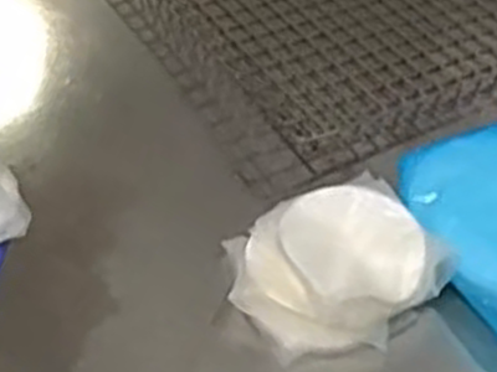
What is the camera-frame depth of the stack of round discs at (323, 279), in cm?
82.9
